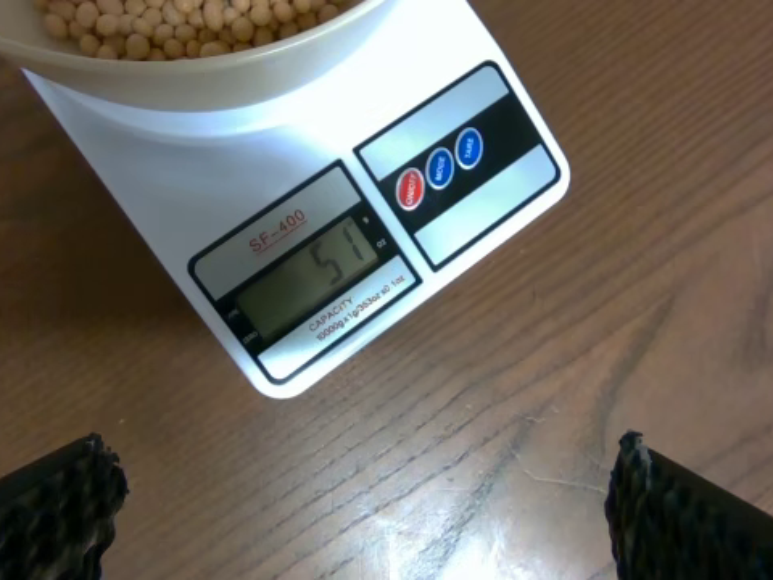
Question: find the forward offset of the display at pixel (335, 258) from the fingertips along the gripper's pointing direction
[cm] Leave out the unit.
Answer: 10.9

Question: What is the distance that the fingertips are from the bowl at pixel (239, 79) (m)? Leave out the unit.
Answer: 0.091

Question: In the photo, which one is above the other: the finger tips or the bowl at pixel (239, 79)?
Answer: the bowl at pixel (239, 79)

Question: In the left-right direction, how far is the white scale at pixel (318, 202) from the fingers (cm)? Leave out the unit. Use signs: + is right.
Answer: -1.8

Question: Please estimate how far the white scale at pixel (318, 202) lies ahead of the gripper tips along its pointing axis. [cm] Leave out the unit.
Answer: 11.6

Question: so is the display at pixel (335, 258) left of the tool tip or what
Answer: yep

